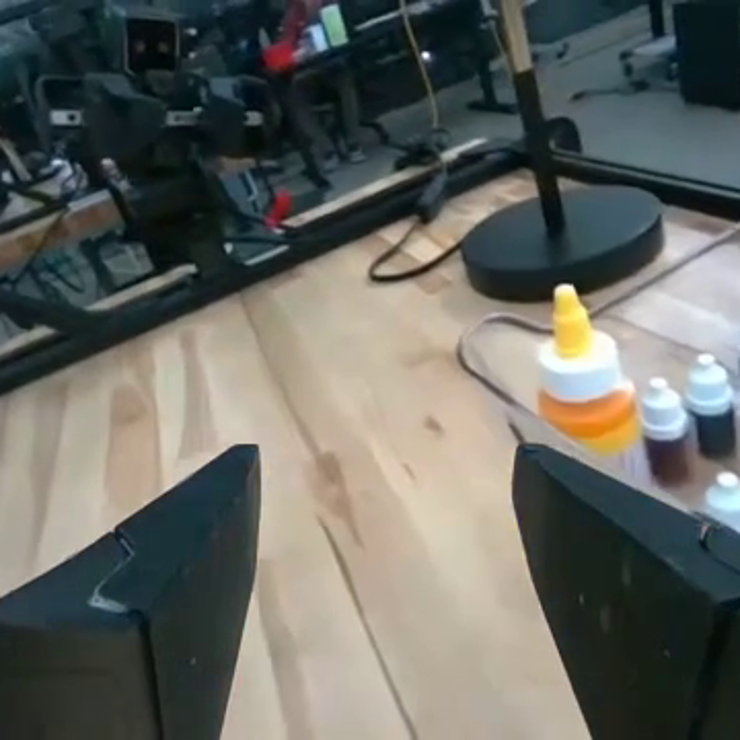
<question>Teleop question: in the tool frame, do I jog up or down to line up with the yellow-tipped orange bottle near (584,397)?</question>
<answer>down</answer>
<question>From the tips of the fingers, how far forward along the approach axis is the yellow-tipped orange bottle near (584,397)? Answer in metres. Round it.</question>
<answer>0.12</answer>
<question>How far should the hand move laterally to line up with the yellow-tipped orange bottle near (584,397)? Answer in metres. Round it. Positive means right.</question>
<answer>0.08</answer>
